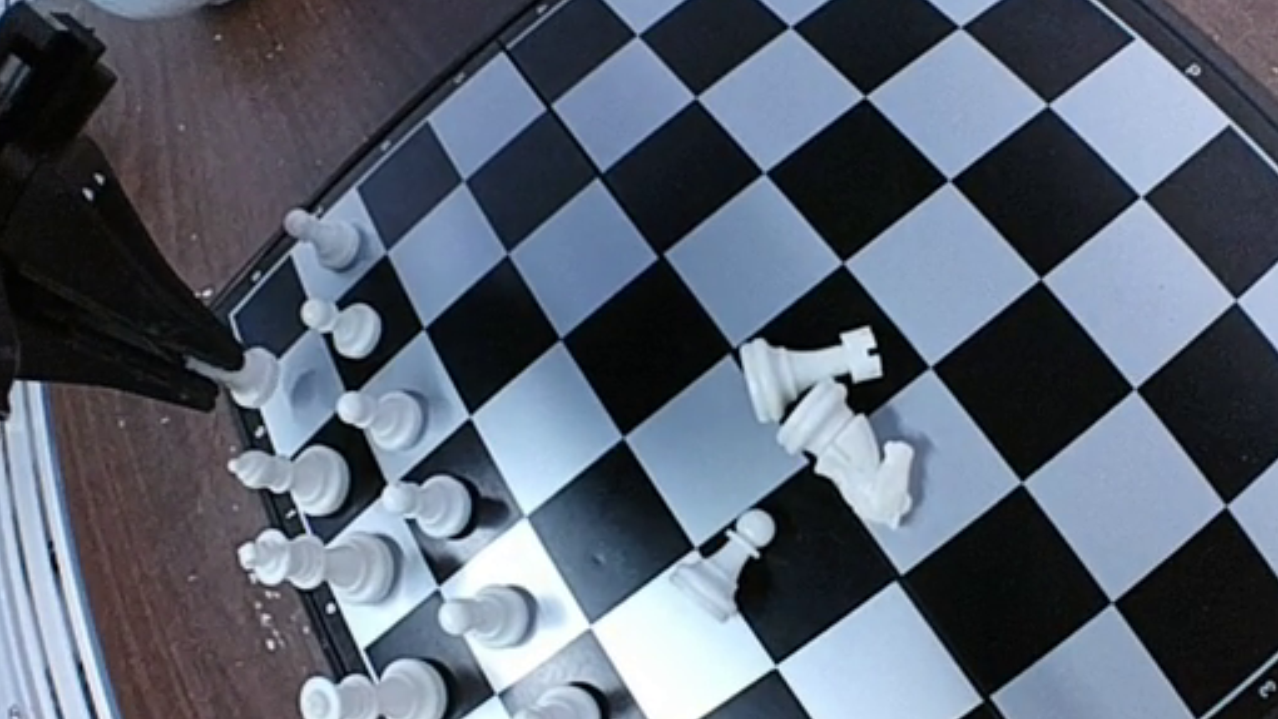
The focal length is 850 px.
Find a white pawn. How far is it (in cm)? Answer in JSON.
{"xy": [707, 579], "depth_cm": 17.3}
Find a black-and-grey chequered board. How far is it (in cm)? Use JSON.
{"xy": [843, 98], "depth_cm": 20.0}
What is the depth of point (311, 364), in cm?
23.5
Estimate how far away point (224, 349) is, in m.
0.195
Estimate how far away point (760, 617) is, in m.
0.180
